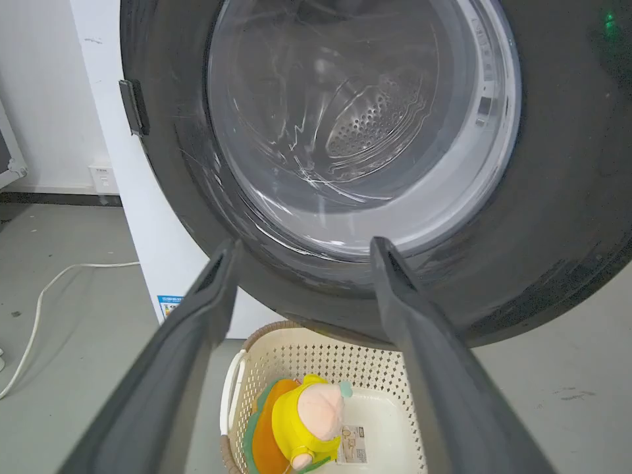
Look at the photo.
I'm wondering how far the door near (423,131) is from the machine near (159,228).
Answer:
Looks like 16.0in.
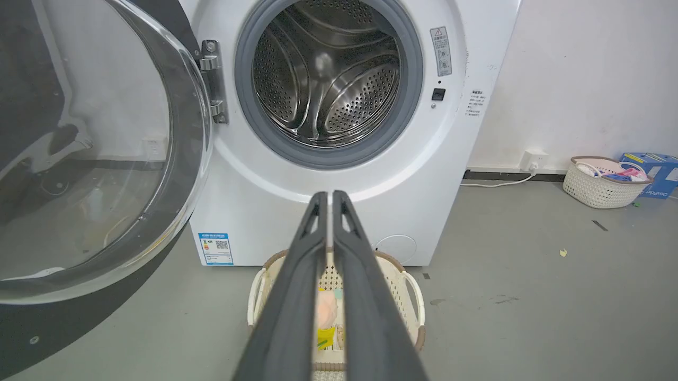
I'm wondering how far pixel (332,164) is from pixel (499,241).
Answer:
Looks like 26.8in.
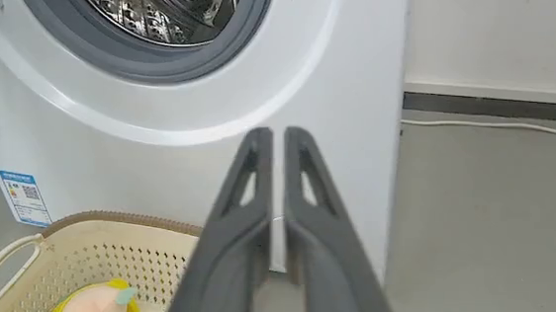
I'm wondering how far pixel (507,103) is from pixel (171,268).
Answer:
Looks like 30.6in.
